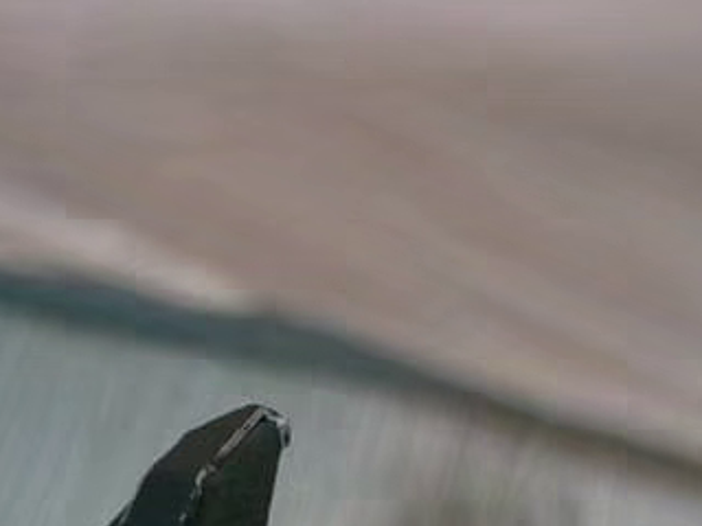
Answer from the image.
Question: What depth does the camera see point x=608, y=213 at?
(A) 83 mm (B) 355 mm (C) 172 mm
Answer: (C) 172 mm

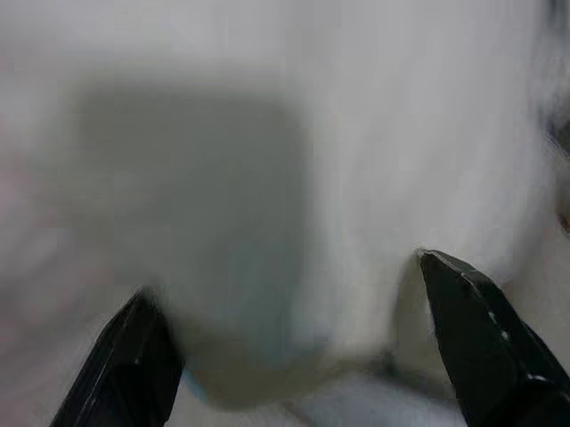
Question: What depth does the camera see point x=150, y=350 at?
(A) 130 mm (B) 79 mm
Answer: (B) 79 mm

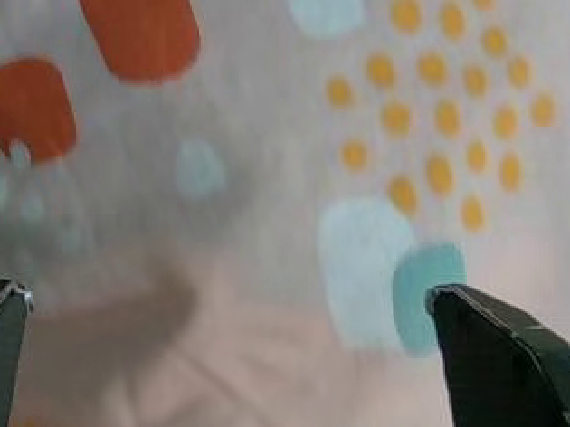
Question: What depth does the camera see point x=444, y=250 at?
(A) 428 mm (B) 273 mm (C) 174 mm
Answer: (C) 174 mm

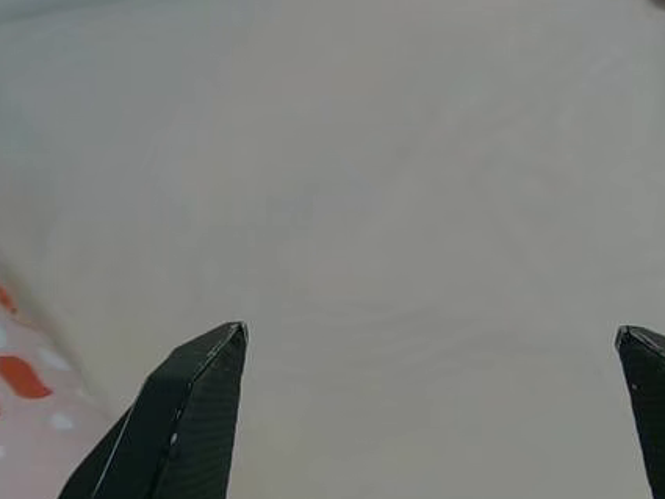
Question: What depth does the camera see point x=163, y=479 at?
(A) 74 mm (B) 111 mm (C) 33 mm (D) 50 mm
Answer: (A) 74 mm

